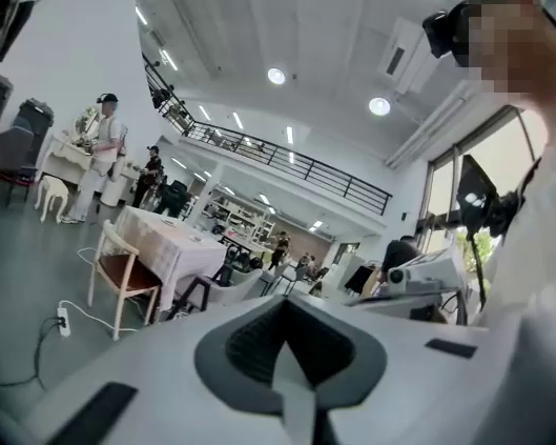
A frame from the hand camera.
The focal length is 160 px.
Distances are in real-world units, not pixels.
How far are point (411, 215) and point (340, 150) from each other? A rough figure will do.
That's roughly 281 centimeters.
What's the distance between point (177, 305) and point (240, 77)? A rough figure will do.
approx 620 centimeters
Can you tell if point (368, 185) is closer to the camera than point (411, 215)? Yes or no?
no
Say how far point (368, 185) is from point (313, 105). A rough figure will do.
I'd say 297 centimeters.
